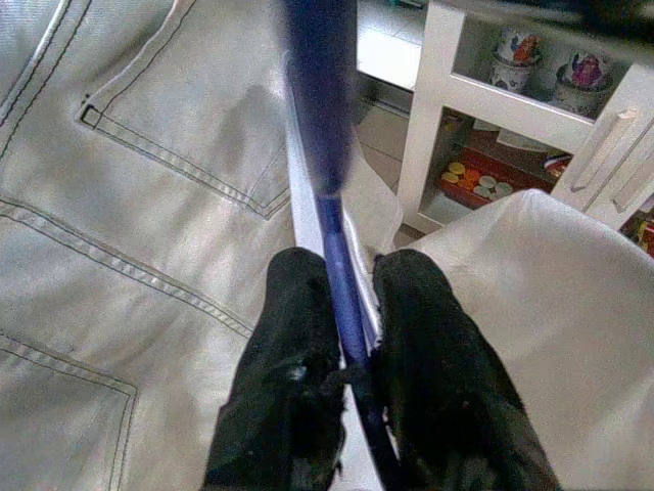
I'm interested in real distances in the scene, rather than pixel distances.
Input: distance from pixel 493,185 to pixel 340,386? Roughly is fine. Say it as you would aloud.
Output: forty-two inches
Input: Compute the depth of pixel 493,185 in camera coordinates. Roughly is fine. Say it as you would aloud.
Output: forty-one inches
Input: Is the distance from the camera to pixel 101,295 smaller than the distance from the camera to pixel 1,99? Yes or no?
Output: no
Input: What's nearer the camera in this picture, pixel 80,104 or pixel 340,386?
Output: pixel 340,386
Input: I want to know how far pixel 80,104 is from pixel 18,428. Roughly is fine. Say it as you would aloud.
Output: seven inches
